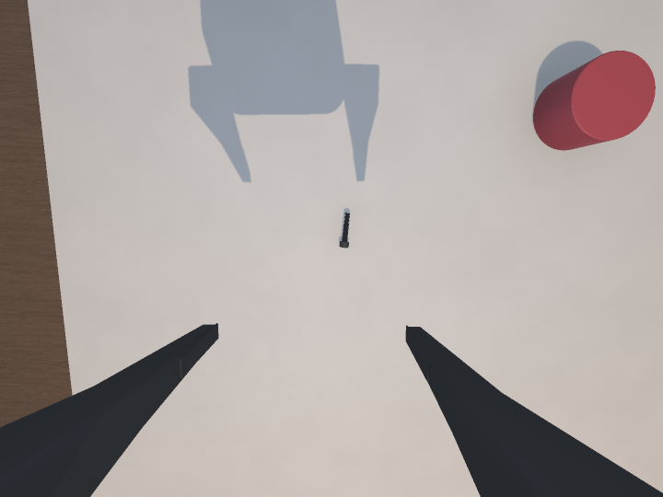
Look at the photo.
[request] For the log: distance between the bolt at (345, 232) and the cylinder at (595, 101)? Answer in a sentence.
[reply] A straight line from the bolt at (345, 232) to the cylinder at (595, 101) would be 18.6 centimetres long.
[request] Guess how far the cylinder at (595, 101) is from the lens. Answer in a sentence.
[reply] Relative to the camera, the cylinder at (595, 101) sits at a depth of 18.2 centimetres.
[request] Next: the bolt at (345, 232) or point (29, 98), which is closer to the camera? Answer in a sentence.
[reply] Out of the bolt at (345, 232) and point (29, 98), closest to the camera is the bolt at (345, 232).
[request] Depth to point (121, 39), please. Answer in a sentence.
[reply] Along the camera's viewing axis, point (121, 39) is 20.6 centimetres out.
[request] For this image, determine the depth of point (573, 127). Answer in a sentence.
[reply] From where the picture was taken, point (573, 127) is about 18.8 centimetres away.
[request] depth from camera for point (452, 182)
Answer in a sentence.
[reply] Point (452, 182) has a depth from the camera of 22.4 centimetres.
[request] If I drew a straight line from point (452, 182) to point (29, 98), how long would it be? Answer in a sentence.
[reply] In the real scene, point (452, 182) and point (29, 98) are separated by 141.3 centimetres, point to point.
[request] Estimate the camera's range to point (372, 358). Answer in a sentence.
[reply] The camera sees point (372, 358) at a depth of 24.7 centimetres.
